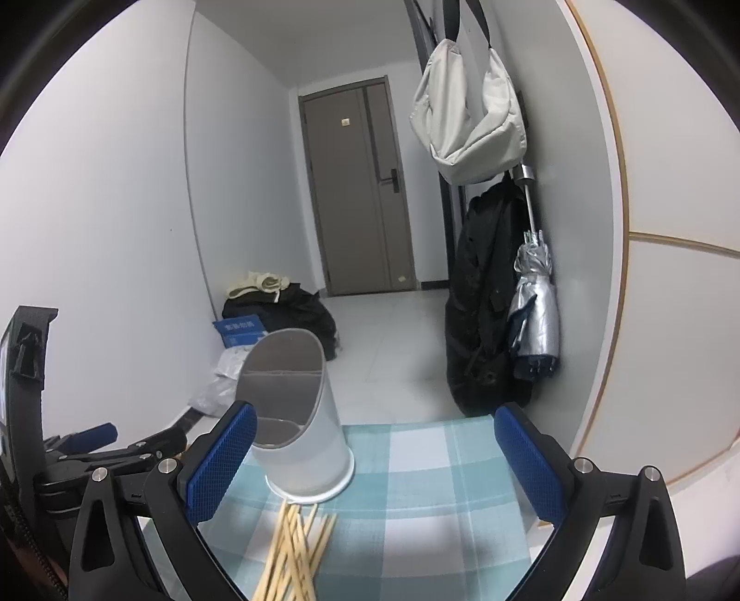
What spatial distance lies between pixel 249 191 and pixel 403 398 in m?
1.585

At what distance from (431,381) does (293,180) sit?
2.067 m

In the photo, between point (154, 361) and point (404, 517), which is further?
point (154, 361)

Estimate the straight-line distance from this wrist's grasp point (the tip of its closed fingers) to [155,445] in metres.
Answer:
0.143

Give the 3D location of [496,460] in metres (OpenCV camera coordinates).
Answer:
(0.146, 0.173, 0.300)

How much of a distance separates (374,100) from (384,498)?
2.756 metres

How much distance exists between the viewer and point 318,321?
4.720 ft

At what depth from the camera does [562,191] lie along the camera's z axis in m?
0.309

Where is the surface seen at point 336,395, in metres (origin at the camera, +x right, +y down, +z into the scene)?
(-0.181, 0.332, 1.217)

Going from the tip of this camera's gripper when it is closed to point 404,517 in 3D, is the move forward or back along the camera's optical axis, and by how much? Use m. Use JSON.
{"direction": "forward", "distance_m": 0.123}

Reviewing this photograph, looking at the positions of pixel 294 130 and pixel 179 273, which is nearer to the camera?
pixel 179 273

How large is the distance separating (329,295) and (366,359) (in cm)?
142.4

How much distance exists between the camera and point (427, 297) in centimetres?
236.9

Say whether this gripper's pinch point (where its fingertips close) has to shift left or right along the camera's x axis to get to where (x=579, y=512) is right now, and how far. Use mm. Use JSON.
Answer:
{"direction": "right", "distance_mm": 49}

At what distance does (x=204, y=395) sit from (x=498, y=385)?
1.211m

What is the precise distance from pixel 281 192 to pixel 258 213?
42.5 cm

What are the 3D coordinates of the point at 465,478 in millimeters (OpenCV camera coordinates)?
(103, 186, 288)

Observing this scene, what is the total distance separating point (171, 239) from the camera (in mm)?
1010

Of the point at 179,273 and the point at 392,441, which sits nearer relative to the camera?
the point at 392,441

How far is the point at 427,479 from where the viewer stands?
0.977 feet

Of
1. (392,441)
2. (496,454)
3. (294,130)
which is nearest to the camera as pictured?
(496,454)

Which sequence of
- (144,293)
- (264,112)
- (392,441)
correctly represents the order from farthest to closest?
(264,112), (144,293), (392,441)

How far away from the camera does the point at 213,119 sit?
115.7 centimetres

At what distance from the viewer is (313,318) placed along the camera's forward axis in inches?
56.08

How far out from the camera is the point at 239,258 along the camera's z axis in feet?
5.076

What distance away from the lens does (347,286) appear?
8.976 feet

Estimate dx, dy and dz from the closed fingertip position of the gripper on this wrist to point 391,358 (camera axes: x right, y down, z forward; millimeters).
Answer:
(74, 162, 1351)
